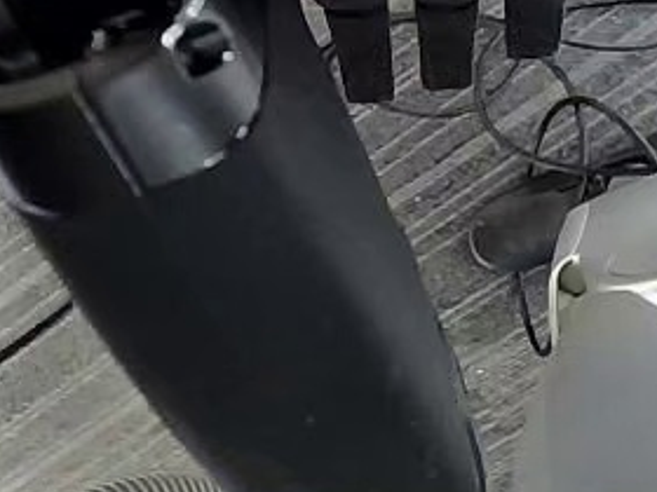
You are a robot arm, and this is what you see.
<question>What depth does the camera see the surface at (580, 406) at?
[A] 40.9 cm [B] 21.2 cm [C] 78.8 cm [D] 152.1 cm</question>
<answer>[B] 21.2 cm</answer>
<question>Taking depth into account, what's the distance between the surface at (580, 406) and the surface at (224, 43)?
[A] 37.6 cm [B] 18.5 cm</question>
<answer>[B] 18.5 cm</answer>
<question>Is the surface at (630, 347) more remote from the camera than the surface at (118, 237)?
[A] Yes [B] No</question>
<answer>[A] Yes</answer>
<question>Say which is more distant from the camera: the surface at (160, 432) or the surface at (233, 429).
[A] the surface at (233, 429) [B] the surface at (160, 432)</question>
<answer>[B] the surface at (160, 432)</answer>
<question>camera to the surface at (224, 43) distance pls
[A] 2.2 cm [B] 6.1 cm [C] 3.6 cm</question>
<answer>[B] 6.1 cm</answer>
